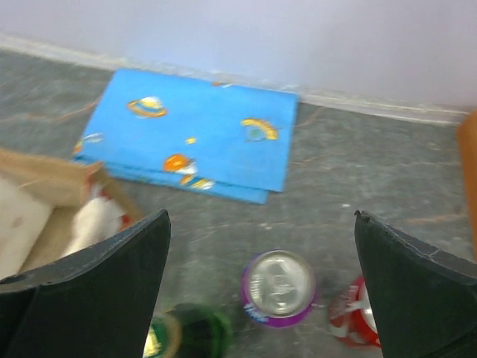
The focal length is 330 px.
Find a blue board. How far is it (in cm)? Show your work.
Position in the image: (177, 131)
Endpoints: (91, 118), (288, 150)
Size in pixels = sqrt((288 - 91)**2 + (150 - 118)**2) = 200 px
Real size ~ 28.2 cm
Depth = focal length * real size / size in pixels = 330 * 28.2 / 200 = 46.5 cm
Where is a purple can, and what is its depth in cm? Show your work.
Position in the image: (279, 279)
Endpoints: (279, 250), (279, 327)
Size in pixels = 327 - 250 = 77 px
Real size ~ 6.1 cm
Depth = focal length * real size / size in pixels = 330 * 6.1 / 77 = 26.1 cm
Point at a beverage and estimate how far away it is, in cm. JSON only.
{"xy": [351, 320], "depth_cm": 26.8}
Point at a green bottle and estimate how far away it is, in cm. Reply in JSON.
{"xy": [188, 337], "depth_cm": 23.2}
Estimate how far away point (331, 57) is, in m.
0.436
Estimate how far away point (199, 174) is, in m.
0.426
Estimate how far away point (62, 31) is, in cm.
49.7
